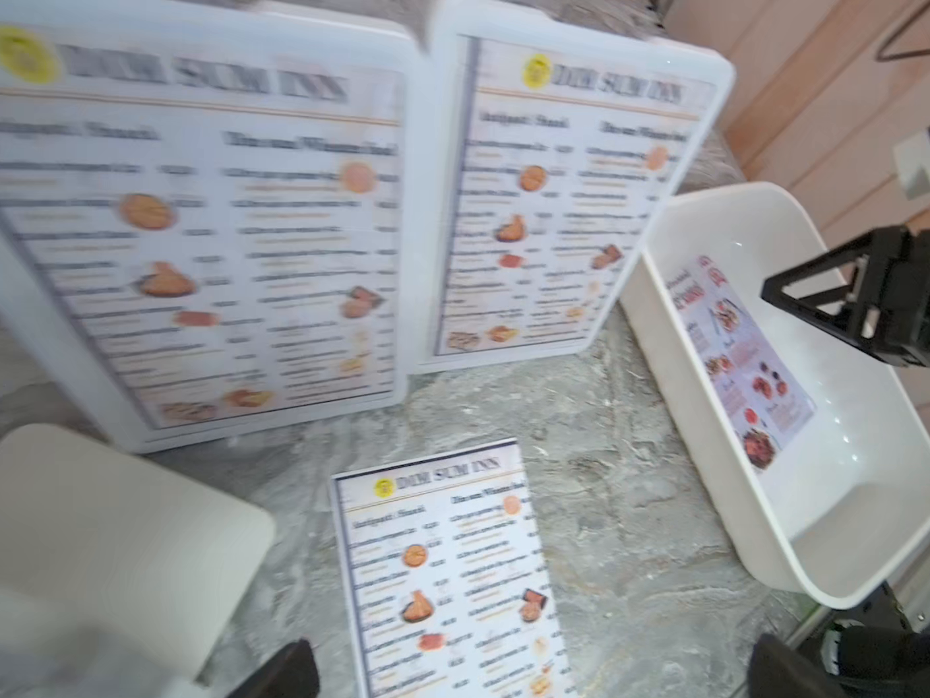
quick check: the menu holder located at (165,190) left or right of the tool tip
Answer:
left
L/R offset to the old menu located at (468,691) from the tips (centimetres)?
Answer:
left 4.1 cm
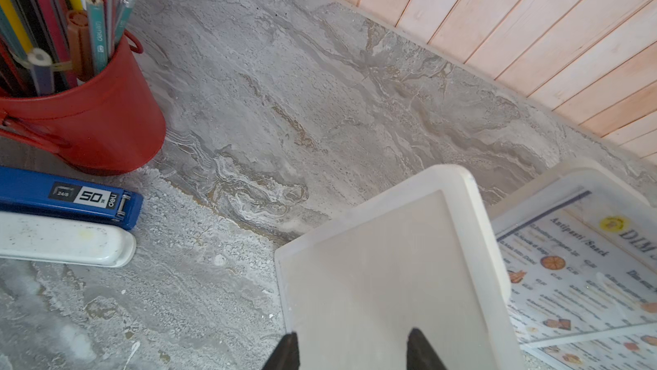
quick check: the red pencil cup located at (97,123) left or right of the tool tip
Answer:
left
